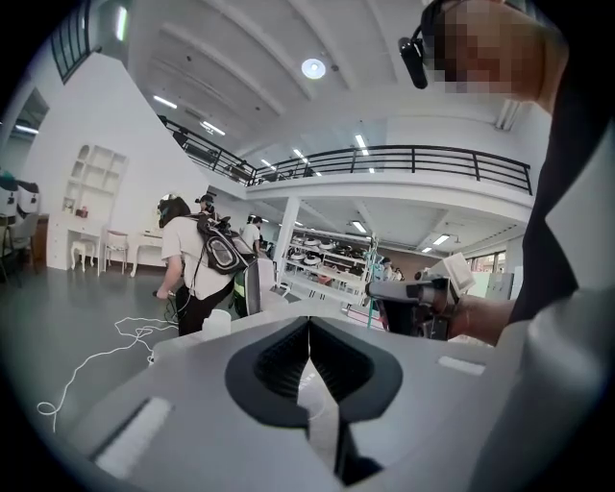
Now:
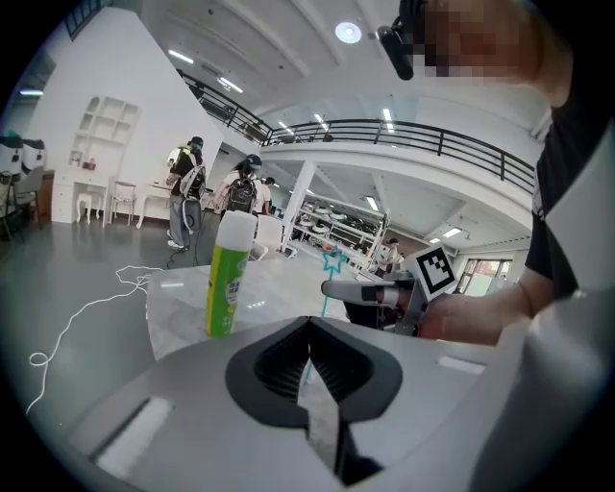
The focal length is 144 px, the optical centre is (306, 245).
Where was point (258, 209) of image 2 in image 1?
[250, 250]
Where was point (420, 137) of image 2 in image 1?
[393, 158]
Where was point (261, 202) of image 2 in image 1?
[252, 241]
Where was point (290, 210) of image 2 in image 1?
[281, 246]
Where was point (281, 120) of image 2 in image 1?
[263, 158]
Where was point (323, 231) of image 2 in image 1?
[315, 262]
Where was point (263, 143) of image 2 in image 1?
[249, 183]
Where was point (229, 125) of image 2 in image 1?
[214, 168]
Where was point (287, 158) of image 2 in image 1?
[272, 195]
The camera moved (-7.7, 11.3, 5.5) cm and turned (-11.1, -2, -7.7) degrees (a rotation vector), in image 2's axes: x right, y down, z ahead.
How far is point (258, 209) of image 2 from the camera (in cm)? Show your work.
Match in image 1: (250, 250)
Lens distortion: small
Corrected for the turn = (250, 250) rotated by (11.1, 2, 7.7) degrees = (257, 215)
Disparity in y = 215 - 209 = 6 px, too small to triangulate
Depth: about 323.3 cm
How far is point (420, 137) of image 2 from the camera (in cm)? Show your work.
Match in image 1: (393, 158)
Lens distortion: too large to triangulate
Depth: about 209.9 cm
